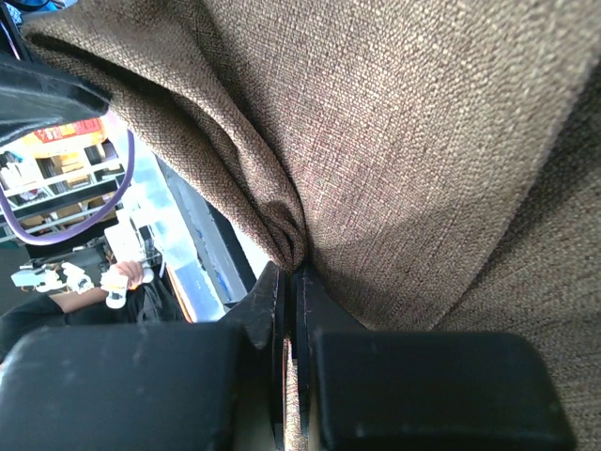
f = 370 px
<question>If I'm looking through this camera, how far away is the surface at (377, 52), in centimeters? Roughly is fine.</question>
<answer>8 cm or so.</answer>
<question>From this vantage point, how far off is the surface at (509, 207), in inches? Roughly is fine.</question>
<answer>3 in.</answer>
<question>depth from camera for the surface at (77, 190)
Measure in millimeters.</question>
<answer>About 2474 mm from the camera.</answer>
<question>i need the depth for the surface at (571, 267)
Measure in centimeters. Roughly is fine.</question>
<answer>I'd estimate 7 cm.</answer>
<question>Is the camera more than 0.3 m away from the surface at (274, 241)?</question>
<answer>No</answer>
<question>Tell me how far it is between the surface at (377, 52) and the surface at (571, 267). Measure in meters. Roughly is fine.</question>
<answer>roughly 0.06 m</answer>
